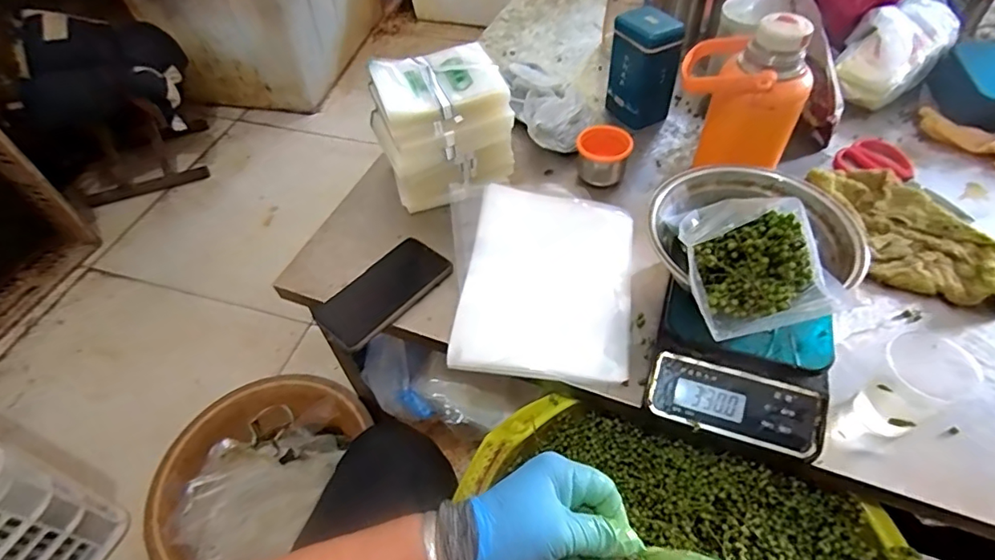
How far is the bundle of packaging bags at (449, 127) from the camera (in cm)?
67.1
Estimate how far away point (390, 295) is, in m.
0.61
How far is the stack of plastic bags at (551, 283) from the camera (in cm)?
61.0
